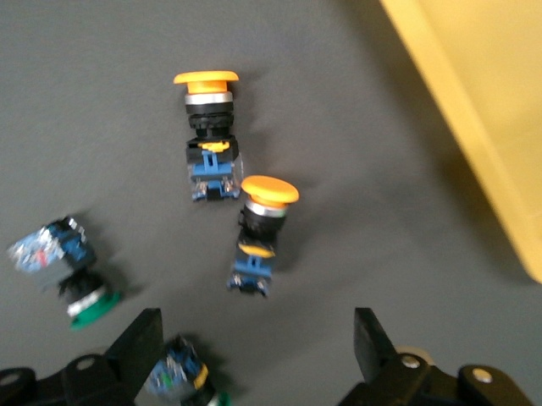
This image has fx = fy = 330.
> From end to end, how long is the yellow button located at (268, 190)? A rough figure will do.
Roughly 38 mm
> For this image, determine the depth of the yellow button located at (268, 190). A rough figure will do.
Roughly 210 mm
